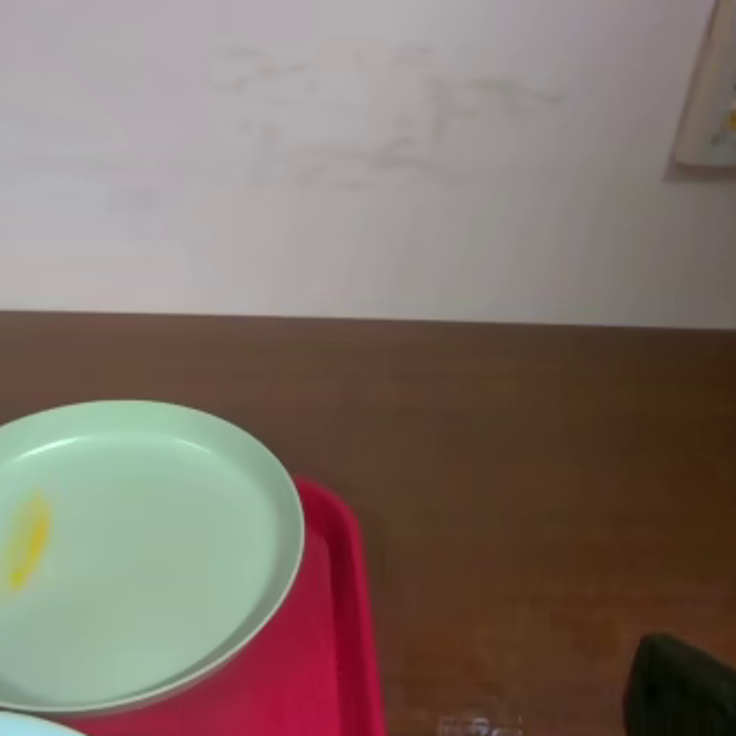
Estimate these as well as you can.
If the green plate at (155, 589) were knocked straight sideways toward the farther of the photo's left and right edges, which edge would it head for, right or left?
right
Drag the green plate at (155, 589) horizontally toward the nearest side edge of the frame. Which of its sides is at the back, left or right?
right
